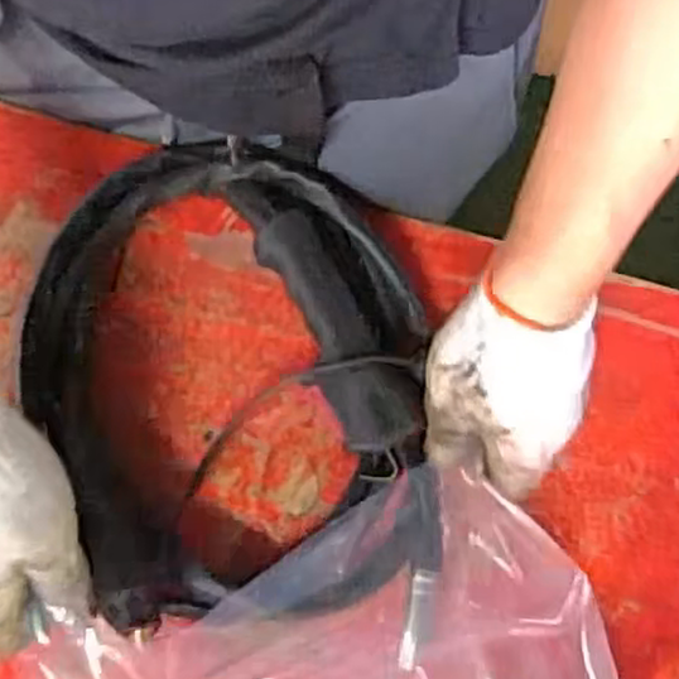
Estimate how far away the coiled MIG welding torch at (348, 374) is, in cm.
53.7
